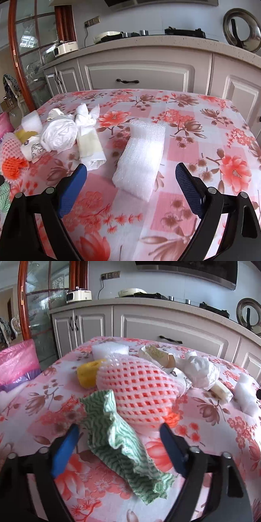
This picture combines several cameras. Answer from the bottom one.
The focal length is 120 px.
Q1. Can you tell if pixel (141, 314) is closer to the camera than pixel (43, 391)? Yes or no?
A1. no

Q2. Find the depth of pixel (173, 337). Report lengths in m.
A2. roughly 0.582 m

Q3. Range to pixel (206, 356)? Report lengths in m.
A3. roughly 0.427 m

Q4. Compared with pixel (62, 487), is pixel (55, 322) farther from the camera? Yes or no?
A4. yes

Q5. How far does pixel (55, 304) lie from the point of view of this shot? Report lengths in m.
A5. roughly 0.972 m

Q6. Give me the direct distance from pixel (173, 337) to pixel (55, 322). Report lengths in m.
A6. roughly 1.081 m

